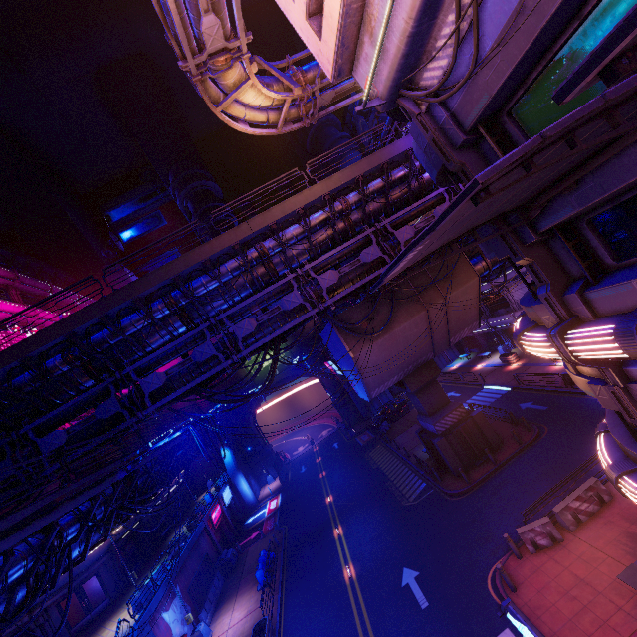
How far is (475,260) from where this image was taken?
23531 mm

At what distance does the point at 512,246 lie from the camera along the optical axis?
8016 mm

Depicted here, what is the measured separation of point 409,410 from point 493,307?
653 inches

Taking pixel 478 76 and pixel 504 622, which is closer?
pixel 478 76

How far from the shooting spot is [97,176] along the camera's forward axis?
6638 centimetres

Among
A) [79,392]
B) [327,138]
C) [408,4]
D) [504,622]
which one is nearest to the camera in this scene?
[408,4]

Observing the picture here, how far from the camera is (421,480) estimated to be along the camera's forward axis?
2444cm

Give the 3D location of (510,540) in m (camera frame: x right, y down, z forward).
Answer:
(8.34, 9.69, 13.87)

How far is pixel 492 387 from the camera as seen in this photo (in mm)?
32469

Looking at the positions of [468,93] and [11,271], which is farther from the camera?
[11,271]

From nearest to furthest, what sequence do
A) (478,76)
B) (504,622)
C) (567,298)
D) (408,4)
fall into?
(408,4) < (478,76) < (567,298) < (504,622)

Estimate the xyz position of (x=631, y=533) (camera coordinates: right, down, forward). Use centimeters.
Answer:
(1195, 823, 1216)

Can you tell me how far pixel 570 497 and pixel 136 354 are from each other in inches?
834

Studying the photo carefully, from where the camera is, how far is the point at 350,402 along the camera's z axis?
1978 inches

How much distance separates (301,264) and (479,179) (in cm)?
1483

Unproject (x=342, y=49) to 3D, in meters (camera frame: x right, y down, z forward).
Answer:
(0.59, -6.54, 7.73)

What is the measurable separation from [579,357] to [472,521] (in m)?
14.8

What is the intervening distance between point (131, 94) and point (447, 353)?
66.5 metres

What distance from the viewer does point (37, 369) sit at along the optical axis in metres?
13.7

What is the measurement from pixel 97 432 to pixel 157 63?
64.0 meters

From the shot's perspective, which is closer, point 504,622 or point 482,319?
point 504,622

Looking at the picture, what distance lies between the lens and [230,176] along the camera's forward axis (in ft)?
234

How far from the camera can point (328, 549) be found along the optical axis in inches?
907
